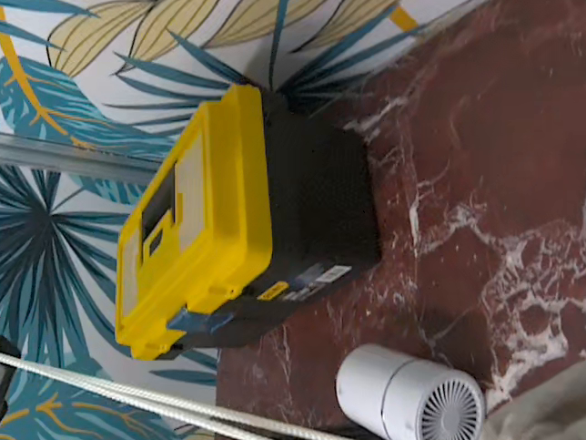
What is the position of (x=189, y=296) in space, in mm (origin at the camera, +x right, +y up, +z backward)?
(-103, -70, -609)

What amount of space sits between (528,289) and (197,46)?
1.323ft

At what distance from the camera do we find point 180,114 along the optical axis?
32.18 inches

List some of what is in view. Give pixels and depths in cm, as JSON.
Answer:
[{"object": "white hair dryer", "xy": [409, 407], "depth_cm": 44.9}]

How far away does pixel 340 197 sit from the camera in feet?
1.98

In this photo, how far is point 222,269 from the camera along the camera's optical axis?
1.786 feet

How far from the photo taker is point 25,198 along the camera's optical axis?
0.91 metres

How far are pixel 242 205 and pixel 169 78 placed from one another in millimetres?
259

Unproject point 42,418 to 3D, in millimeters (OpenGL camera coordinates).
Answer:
(-354, -260, -861)

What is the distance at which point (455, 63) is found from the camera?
0.55 meters

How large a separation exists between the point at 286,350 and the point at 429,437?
32.5 centimetres

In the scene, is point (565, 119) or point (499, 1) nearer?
point (565, 119)

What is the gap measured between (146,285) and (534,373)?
0.42 m

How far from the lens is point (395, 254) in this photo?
591 mm

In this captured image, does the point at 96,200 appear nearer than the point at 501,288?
No

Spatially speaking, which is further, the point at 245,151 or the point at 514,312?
the point at 245,151

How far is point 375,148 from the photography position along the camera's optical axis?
637 millimetres

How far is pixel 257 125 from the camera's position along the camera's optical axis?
566 mm
